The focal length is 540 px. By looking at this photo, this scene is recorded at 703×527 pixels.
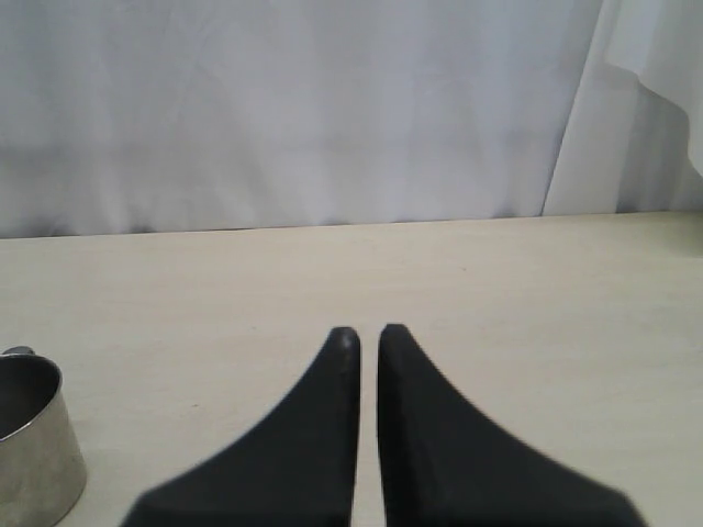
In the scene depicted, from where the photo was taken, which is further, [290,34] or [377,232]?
[377,232]

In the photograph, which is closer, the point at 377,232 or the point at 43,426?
the point at 43,426

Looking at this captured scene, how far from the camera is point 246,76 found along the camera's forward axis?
608 mm

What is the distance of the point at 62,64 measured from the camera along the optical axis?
58.6cm

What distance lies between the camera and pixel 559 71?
640mm

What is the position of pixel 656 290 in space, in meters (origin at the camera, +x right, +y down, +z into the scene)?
(0.315, 0.050, 0.563)

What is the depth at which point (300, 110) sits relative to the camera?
0.63 m

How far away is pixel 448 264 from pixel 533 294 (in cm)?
10.1

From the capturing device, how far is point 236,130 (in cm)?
63.7

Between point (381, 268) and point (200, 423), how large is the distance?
0.899 ft

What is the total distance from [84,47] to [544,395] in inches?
22.19

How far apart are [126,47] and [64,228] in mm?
243

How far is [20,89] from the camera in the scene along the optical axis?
59.5cm

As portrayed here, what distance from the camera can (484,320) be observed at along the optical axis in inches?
20.20

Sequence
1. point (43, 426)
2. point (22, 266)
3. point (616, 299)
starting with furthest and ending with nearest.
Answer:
point (22, 266)
point (616, 299)
point (43, 426)

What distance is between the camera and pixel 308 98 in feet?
2.05

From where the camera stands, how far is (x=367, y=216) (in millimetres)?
709

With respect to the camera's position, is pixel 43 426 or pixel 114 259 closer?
pixel 43 426

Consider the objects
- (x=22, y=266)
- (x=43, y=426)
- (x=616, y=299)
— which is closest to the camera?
(x=43, y=426)

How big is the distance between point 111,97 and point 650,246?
64.9cm

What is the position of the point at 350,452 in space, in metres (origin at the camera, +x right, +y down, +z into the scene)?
(0.000, 0.027, 0.070)

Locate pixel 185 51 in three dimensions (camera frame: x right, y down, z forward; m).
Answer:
(-0.179, -0.207, 0.590)

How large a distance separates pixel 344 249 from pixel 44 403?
0.37m
